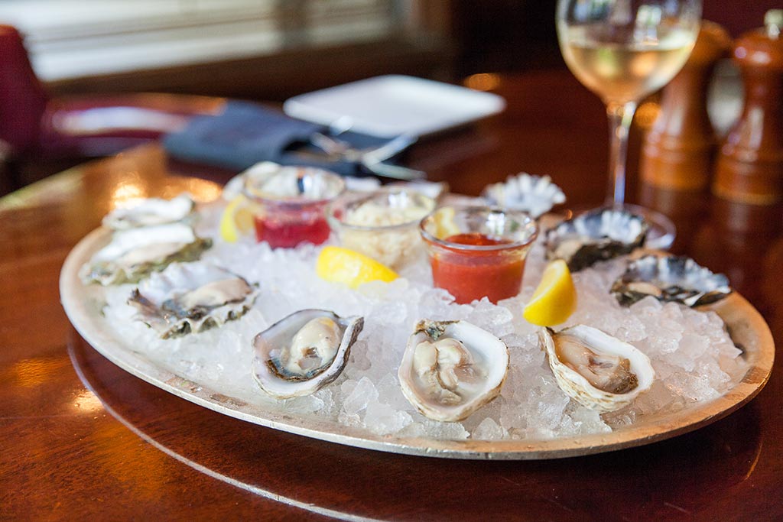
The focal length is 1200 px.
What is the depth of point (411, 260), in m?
0.79
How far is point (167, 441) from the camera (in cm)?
64.0
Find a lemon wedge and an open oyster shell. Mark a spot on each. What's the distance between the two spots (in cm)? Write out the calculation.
Lemon wedge: at (351, 267), depth ~ 73.6 cm
Open oyster shell: at (143, 253), depth ~ 78.0 cm
Gap in the image plane ~ 13.7 cm
Depth gap = 78.0 - 73.6 = 4.4 cm
Distance = sqrt(gap in the image plane**2 + depth gap**2) = sqrt(13.7**2 + 4.4**2) = 14.4 cm
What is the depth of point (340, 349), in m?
0.64
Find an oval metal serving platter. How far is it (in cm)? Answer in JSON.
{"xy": [437, 448], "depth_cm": 59.6}
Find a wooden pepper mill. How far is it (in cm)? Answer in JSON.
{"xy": [686, 120], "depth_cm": 96.0}
